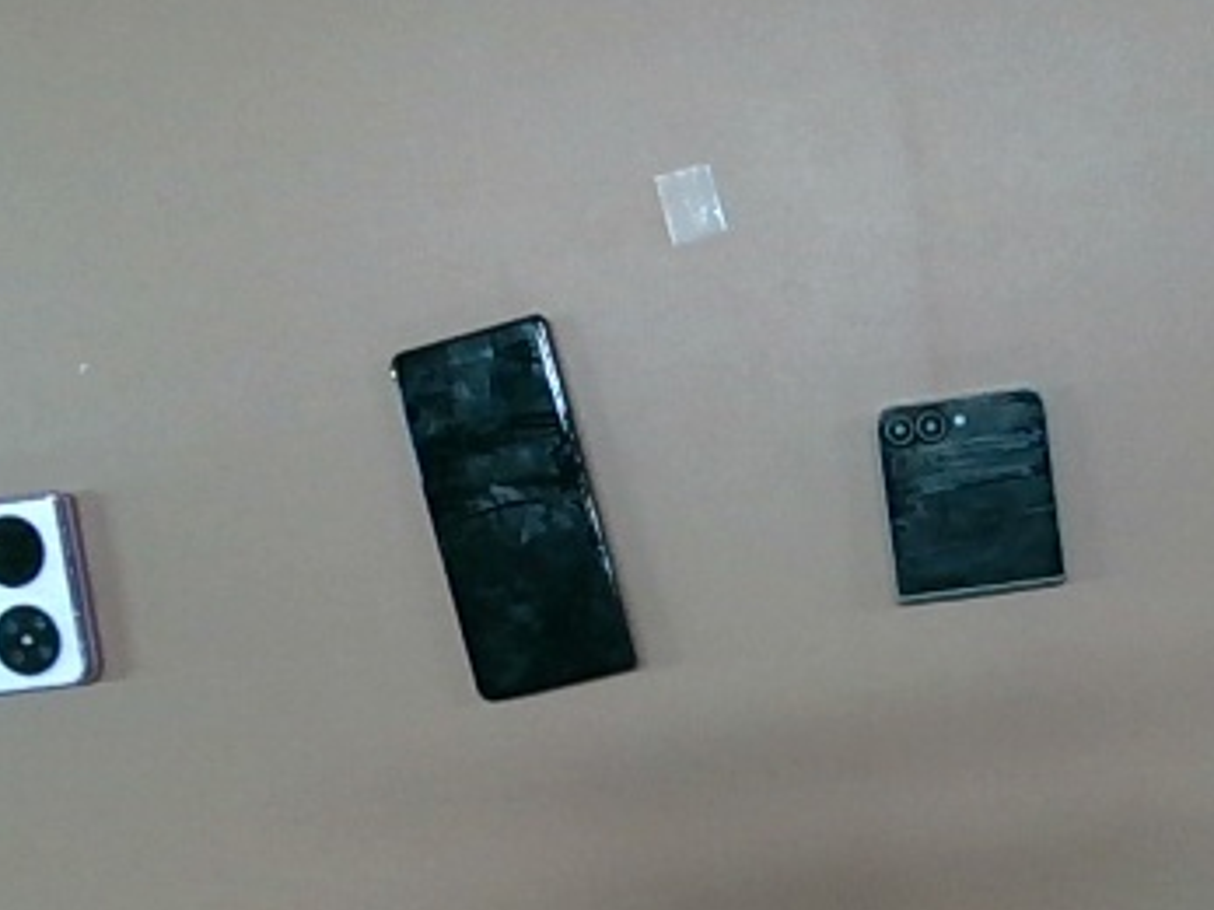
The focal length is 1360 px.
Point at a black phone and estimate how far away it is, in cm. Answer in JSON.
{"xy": [526, 547], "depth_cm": 58.4}
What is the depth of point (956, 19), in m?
0.56
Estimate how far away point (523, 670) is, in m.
0.59
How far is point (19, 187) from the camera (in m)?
0.59
